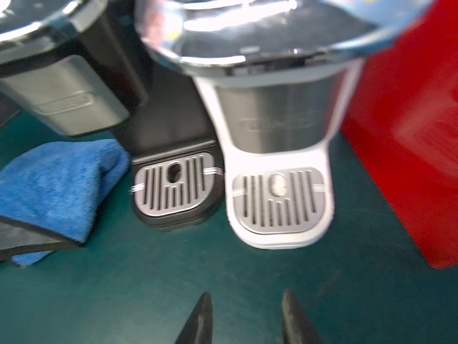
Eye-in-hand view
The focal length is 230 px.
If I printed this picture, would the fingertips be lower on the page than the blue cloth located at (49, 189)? yes
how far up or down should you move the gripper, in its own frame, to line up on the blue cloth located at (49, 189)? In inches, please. down: 1.6 in
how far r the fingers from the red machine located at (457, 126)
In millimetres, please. 185 mm
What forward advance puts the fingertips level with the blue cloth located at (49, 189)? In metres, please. 0.178 m
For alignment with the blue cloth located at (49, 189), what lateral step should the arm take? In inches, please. left: 9.1 in
